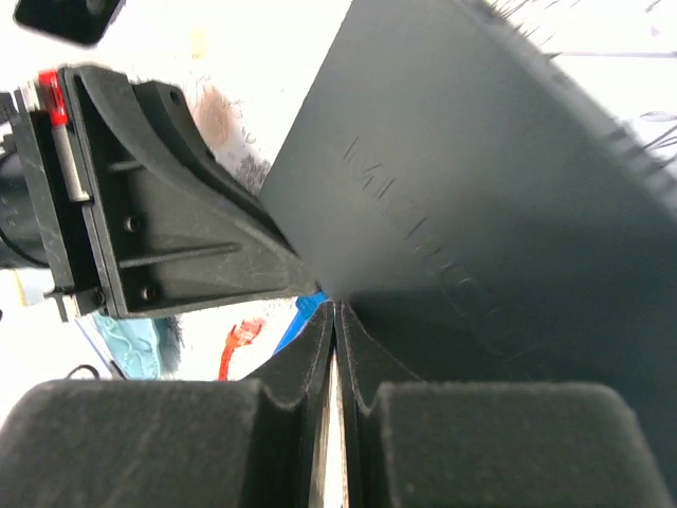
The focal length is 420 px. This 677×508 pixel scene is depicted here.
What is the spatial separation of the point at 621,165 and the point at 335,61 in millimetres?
79

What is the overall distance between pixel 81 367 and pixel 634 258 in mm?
783

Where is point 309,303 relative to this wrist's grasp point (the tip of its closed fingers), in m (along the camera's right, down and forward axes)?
(-0.013, 0.003, 0.056)

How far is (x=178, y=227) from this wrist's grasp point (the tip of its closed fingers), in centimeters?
7.4

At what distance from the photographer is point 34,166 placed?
0.513 feet

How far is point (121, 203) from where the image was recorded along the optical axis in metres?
0.164

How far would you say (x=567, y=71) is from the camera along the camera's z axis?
0.344ft

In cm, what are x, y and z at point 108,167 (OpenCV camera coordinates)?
(-9.0, -3.6, 16.1)

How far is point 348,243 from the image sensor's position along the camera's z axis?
0.459ft

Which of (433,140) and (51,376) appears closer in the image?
(433,140)

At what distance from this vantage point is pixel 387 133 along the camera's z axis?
115 millimetres

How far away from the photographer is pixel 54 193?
0.158 m

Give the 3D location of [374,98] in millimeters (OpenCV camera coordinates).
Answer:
(10, -44, 114)

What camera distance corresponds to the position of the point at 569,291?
93mm

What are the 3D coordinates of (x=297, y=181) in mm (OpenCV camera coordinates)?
(-15, -28, 149)

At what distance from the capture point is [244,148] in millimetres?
207

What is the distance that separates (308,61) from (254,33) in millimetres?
36

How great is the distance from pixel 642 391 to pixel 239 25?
197 millimetres

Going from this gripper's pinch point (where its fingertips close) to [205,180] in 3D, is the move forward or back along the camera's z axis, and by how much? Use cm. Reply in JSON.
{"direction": "forward", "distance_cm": 3.5}

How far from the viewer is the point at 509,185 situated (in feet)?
0.315

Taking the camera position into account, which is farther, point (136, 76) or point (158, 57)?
point (136, 76)

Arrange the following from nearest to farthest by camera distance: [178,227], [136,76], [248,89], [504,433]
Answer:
1. [504,433]
2. [178,227]
3. [248,89]
4. [136,76]

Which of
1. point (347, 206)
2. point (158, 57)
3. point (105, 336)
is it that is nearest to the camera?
point (347, 206)

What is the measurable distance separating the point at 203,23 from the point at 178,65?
0.036m

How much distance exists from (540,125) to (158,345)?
1.051ft

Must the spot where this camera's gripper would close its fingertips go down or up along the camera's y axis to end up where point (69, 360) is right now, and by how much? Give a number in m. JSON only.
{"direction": "down", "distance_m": 0.157}

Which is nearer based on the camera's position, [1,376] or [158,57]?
[158,57]
